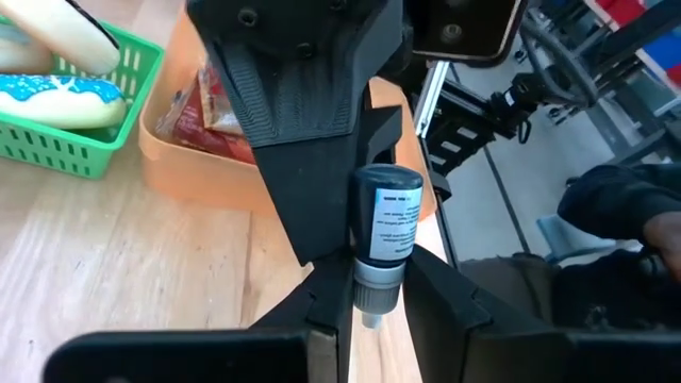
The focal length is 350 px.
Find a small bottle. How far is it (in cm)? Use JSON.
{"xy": [385, 230], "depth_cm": 9.0}
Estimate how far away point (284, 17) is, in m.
0.094
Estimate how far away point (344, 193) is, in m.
0.093
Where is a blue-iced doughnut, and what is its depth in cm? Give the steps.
Location: (59, 89)
Edges: (62, 128), (63, 77)
Size in pixels = √((63 − 62)² + (128 − 77)²) = 51 px
Real size ≈ 3.1 cm
Distance = focal length × real size ÷ size in pixels = 350 × 3.1 ÷ 51 = 21.3 cm
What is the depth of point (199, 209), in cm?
27.4
